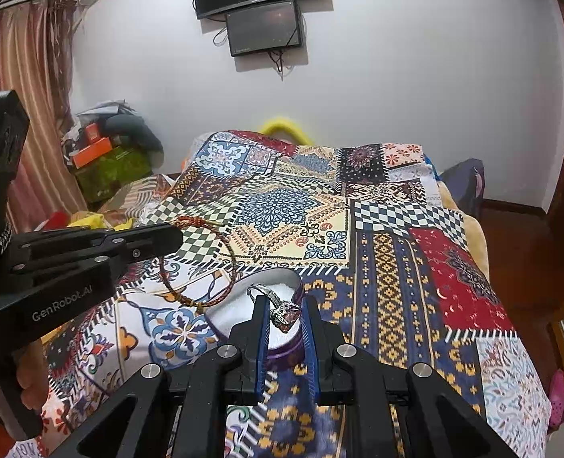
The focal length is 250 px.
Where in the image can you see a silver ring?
(279, 308)

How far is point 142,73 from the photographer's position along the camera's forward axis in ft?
4.146

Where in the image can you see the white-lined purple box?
(245, 315)

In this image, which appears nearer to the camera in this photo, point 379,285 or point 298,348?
point 298,348

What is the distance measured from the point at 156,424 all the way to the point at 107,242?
10.7cm

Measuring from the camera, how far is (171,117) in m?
1.447

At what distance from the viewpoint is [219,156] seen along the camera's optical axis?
64.4 centimetres

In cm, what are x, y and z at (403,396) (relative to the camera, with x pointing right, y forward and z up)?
(3.7, 5.5, -5.0)

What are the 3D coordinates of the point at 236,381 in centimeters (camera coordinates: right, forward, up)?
(-1.4, 6.4, -4.6)

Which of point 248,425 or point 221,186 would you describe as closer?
point 248,425

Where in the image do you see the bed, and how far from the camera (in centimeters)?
(409, 258), 26.3 centimeters

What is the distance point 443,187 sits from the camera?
0.546 meters

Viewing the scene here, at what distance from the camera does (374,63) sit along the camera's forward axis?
3.389 feet

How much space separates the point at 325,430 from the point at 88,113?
1941mm

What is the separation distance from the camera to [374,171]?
0.648 m

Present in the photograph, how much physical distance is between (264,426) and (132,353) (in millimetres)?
139

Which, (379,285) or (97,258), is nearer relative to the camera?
(97,258)

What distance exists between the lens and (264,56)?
1.134 metres

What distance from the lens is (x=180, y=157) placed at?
5.323ft

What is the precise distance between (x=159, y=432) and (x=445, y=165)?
1.658m
